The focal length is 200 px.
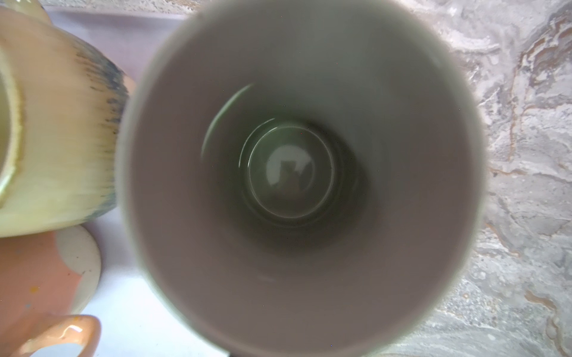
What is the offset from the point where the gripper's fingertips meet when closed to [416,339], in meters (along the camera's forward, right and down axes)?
(0.078, 0.111, 0.083)

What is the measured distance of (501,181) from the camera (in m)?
0.165

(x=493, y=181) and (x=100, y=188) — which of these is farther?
(x=493, y=181)

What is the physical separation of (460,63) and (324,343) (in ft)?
0.683

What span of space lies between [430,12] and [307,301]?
21.0 centimetres

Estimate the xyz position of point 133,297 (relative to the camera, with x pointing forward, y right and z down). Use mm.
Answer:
(167, -128, 96)

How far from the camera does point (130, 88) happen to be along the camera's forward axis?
114 millimetres

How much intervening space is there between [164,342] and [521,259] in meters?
0.307

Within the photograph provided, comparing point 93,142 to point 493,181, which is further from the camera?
point 493,181

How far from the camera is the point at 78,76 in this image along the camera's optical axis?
87 mm

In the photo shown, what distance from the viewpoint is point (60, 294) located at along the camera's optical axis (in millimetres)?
127

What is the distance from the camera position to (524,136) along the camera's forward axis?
163 millimetres

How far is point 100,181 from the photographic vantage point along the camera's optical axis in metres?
0.098

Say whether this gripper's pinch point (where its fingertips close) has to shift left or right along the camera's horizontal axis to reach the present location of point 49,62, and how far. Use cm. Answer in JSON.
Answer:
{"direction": "left", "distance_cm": 9.3}

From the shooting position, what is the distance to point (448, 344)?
0.173 m

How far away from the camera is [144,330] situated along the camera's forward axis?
0.168 metres

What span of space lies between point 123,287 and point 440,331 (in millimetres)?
269

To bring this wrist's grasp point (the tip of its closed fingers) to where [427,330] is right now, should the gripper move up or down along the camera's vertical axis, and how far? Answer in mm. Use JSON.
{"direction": "down", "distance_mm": 75}

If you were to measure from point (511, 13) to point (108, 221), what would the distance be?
35.7cm

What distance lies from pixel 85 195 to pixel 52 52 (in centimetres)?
5.8

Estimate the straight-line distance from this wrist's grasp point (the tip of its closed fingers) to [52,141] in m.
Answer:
0.109

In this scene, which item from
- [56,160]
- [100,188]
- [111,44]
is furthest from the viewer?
[111,44]

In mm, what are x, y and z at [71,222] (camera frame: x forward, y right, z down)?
(105, -113, 24)

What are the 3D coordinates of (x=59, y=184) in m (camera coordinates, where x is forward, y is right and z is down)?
(0.084, -0.095, 0.004)

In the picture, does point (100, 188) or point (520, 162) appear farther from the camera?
point (520, 162)

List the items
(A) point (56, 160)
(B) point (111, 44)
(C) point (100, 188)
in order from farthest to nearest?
1. (B) point (111, 44)
2. (C) point (100, 188)
3. (A) point (56, 160)

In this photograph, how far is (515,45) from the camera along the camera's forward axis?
0.521 feet
